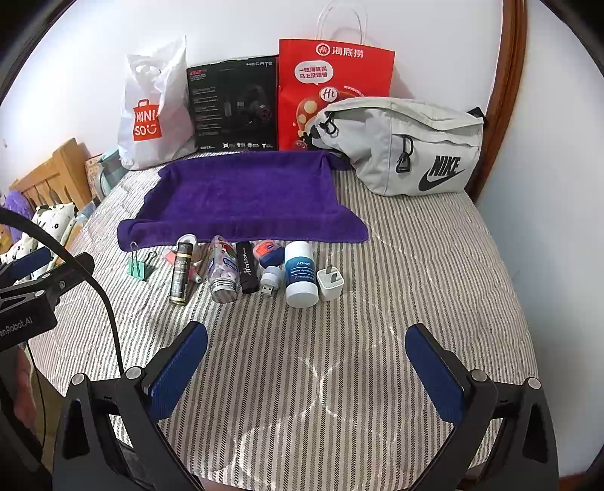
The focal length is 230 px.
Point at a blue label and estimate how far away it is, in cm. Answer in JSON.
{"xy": [298, 268], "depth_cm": 25.9}
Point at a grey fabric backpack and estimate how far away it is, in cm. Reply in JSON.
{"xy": [412, 147], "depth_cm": 32.1}
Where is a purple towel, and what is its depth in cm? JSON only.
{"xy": [250, 195], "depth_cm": 38.8}
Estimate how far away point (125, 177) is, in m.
0.463
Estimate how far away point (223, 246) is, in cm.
27.7
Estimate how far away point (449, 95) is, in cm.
41.6
